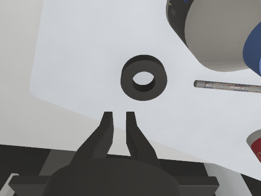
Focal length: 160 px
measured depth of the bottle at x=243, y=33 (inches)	3.1
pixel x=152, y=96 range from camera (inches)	9.2
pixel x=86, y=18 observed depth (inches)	7.6
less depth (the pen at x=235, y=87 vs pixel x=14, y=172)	pen at x=235, y=87
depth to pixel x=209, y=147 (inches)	13.0
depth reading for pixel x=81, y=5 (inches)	7.3
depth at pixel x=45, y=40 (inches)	8.2
